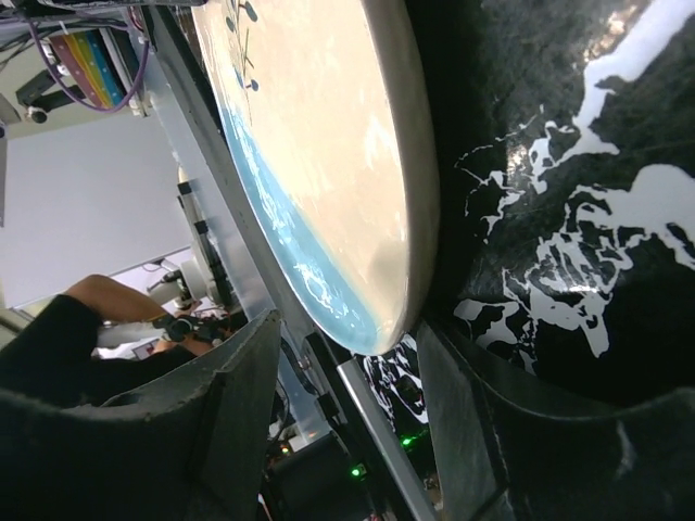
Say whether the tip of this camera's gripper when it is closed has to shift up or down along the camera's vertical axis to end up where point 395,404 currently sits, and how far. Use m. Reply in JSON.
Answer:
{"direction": "down", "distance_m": 0.053}

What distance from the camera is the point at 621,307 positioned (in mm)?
78

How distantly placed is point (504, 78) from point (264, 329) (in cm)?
9.0

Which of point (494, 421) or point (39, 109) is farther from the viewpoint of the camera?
point (39, 109)

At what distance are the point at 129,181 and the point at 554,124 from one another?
104.37 inches

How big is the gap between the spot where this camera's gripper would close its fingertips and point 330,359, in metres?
0.166

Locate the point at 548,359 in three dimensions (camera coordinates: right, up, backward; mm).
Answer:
(47, -23, -101)

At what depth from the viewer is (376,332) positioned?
0.170 m

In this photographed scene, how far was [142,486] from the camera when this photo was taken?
58 millimetres

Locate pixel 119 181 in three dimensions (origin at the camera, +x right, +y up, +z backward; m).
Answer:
(-1.288, 0.463, -2.344)

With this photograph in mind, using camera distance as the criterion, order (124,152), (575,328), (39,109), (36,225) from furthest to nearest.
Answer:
(124,152) → (36,225) → (39,109) → (575,328)

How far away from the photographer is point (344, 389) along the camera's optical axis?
29.9 cm

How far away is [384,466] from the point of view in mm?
277

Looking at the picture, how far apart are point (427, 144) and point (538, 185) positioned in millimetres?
27

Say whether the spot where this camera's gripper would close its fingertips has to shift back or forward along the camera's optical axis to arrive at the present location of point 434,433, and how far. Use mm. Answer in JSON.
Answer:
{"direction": "back", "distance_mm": 30}

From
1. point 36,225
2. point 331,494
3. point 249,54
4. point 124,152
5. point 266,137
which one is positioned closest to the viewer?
point 249,54

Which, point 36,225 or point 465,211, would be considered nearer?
point 465,211

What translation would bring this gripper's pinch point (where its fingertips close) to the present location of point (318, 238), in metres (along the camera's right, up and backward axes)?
(-0.014, 0.032, -0.055)

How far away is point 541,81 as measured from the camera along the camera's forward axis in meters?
0.076

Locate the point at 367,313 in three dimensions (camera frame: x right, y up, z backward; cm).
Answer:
(0.7, -2.0, -17.8)

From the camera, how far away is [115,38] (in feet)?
2.771

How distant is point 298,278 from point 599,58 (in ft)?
0.614

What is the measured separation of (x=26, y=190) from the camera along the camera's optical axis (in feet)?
7.238

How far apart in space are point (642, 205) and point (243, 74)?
189 millimetres

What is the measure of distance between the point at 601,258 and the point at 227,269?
0.785 m

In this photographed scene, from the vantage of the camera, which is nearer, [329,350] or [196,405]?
[196,405]

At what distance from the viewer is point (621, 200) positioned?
0.070 meters
